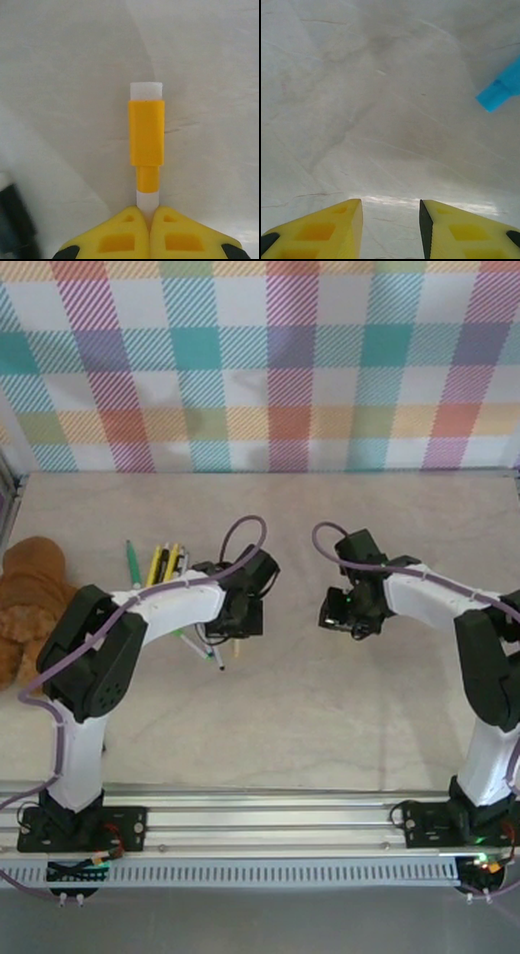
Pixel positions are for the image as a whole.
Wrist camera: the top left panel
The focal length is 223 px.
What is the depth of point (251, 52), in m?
0.086
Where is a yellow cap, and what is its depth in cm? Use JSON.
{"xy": [146, 133], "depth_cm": 7.8}
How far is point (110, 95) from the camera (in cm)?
8.7
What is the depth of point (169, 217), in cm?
8.0
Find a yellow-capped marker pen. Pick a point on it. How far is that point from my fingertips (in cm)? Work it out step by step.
Where the fingertips would meet: at (149, 220), depth: about 9.3 cm
Yellow-capped marker pen: at (147, 195), depth: about 8.4 cm
Forward = object depth - fingertip depth = 8.4 - 9.3 = -0.9 cm
Right of the fingertips: about -0.1 cm
Down from the fingertips: about -1.3 cm
Distance = sqrt(forward^2 + right^2 + down^2) = sqrt((-0.9)^2 + (-0.1)^2 + (-1.3)^2) = 1.6 cm
